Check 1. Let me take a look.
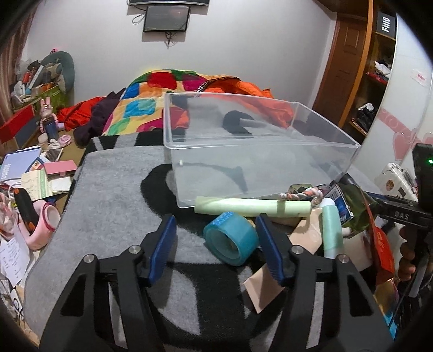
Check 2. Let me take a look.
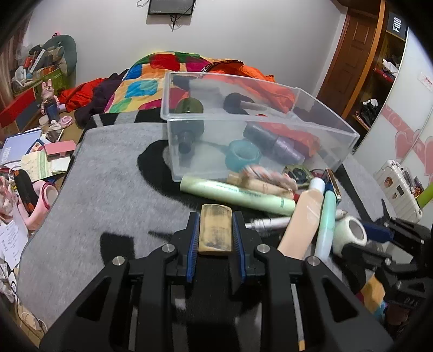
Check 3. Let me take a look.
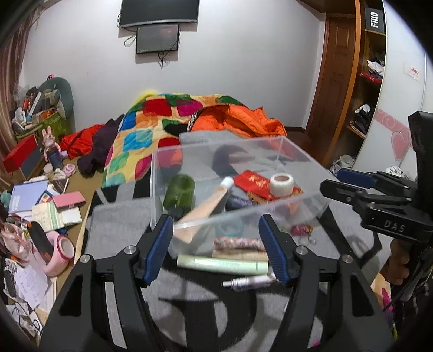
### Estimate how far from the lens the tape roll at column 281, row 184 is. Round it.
Roughly 24 cm.

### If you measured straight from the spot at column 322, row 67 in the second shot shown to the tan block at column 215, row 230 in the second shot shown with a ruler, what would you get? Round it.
Roughly 266 cm.

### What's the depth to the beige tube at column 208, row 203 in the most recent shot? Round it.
Roughly 24 cm.

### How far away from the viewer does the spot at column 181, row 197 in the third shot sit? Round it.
Roughly 23 cm.

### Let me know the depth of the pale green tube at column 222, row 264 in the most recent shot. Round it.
Roughly 17 cm.

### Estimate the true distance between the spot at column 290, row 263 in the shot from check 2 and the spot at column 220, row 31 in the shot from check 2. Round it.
Roughly 185 cm.

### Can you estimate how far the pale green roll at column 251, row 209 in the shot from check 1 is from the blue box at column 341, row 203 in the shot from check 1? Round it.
Roughly 11 cm.

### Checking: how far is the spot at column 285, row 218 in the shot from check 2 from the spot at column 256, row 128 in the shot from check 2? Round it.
Roughly 8 cm.

